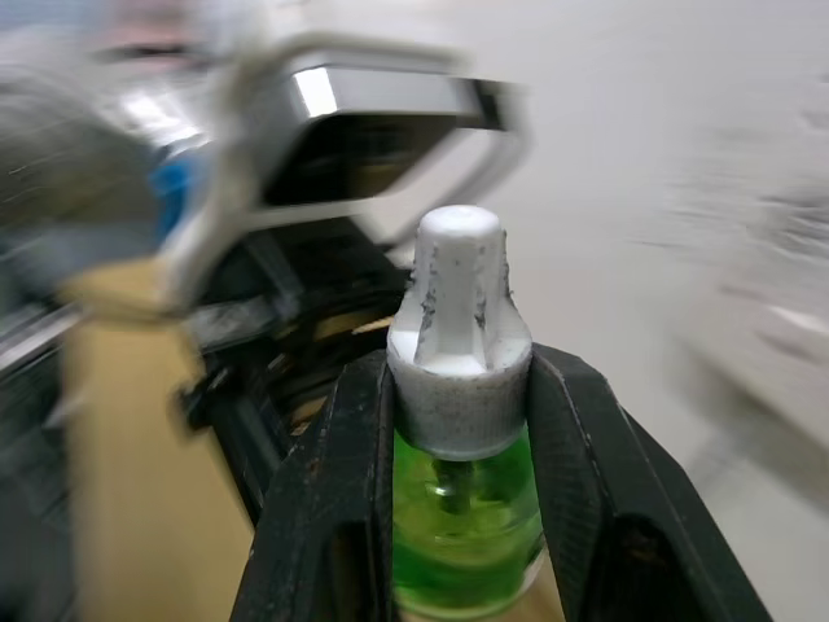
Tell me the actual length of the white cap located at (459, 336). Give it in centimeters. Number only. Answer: 4.4
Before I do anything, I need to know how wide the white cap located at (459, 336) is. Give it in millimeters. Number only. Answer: 25
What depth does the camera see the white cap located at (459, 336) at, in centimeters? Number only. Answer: 8.4
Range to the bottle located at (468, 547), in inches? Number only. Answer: 4.0
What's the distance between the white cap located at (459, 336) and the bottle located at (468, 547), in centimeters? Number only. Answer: 4.8
